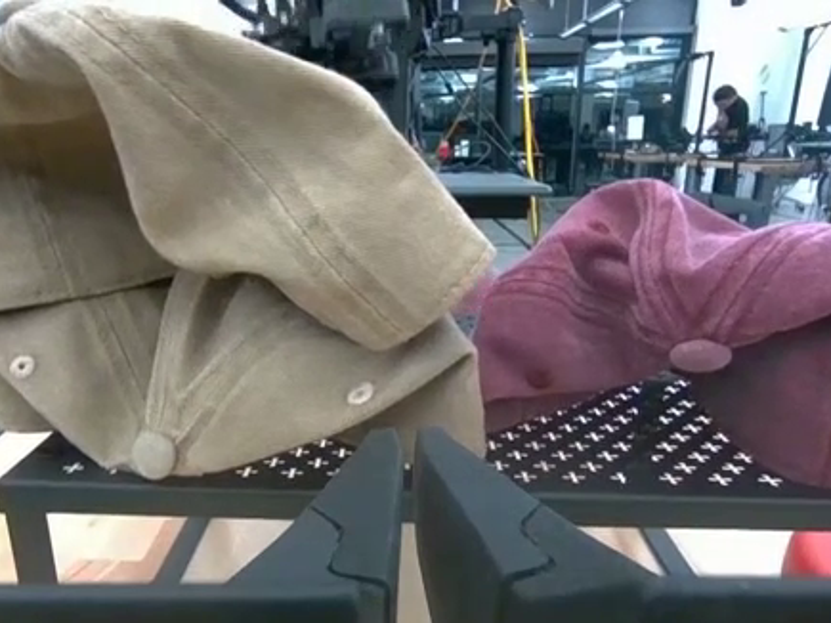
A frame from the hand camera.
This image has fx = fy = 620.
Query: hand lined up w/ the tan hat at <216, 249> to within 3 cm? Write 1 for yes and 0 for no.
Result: 0
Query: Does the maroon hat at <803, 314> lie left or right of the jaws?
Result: right
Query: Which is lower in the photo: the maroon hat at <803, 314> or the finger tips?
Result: the finger tips
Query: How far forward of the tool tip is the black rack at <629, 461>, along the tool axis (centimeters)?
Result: approx. 11.5 cm
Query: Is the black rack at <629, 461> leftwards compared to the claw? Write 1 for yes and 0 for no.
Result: 0
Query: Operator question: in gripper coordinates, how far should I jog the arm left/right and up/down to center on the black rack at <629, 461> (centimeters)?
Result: 9.7 cm right; 7.1 cm down
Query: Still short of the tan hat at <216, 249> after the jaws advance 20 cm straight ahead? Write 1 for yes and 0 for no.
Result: 0
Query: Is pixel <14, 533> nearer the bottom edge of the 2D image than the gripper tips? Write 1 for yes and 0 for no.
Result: 1
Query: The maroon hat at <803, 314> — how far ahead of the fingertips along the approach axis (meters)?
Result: approx. 0.096 m
